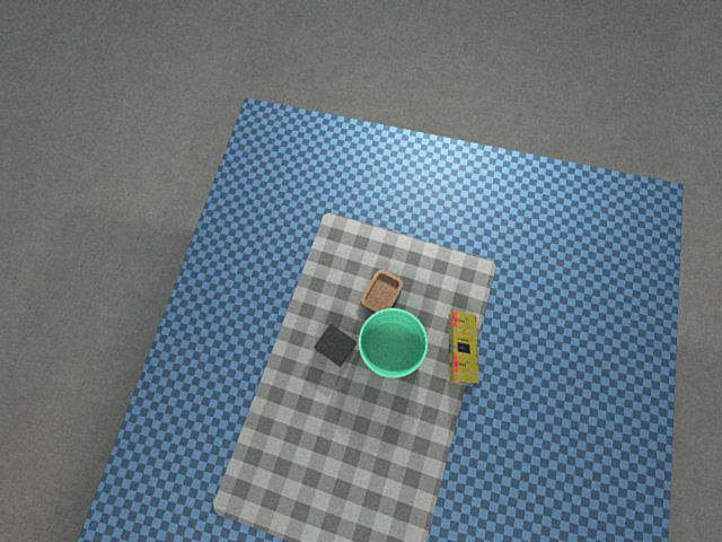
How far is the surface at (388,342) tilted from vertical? ~90 degrees
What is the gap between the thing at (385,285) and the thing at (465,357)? ~0.096 meters
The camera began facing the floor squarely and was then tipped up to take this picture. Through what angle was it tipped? ~17 degrees
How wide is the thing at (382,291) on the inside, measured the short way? ~0.043 meters
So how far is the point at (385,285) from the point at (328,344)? ~0.152 meters
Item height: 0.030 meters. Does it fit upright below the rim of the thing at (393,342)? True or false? true
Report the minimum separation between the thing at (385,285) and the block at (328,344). ~0.062 meters
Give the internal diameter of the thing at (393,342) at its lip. ~0.107 meters
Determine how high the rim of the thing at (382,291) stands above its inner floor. ~0.009 meters
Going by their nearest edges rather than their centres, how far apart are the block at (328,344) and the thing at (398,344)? ~0.007 meters
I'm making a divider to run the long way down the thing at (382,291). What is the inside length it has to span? ~0.063 meters
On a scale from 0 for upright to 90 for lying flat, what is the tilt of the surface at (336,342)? ~90 degrees
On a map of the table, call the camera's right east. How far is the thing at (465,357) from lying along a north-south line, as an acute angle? ~6 degrees
